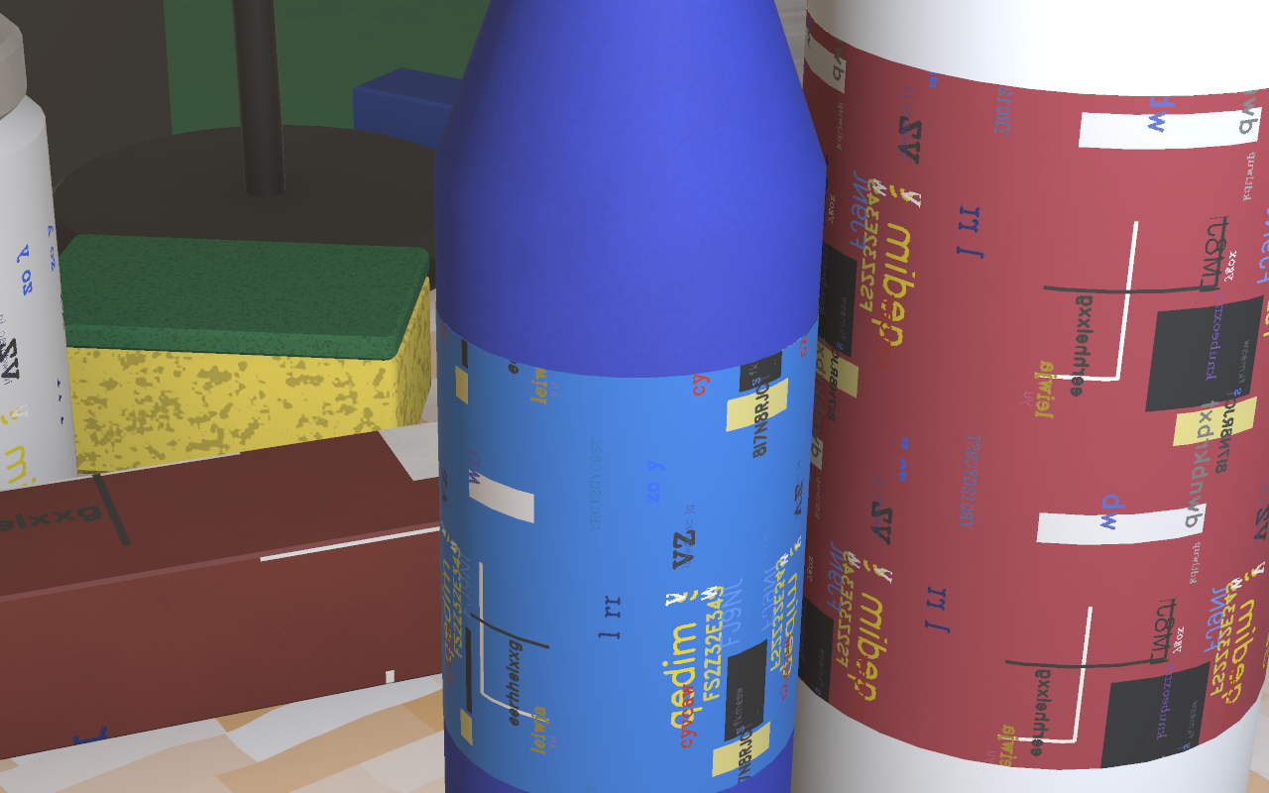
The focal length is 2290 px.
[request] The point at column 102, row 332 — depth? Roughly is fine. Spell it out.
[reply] five hundred thirty-six millimetres
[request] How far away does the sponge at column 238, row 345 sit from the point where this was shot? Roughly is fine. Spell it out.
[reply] five hundred thirty-five millimetres
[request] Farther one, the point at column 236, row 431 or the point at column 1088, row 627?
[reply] the point at column 236, row 431
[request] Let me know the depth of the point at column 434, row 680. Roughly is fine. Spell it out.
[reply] four hundred seventy-two millimetres
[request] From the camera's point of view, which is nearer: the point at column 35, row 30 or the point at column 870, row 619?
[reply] the point at column 870, row 619
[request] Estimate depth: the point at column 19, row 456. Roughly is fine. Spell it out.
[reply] four hundred eighty-six millimetres
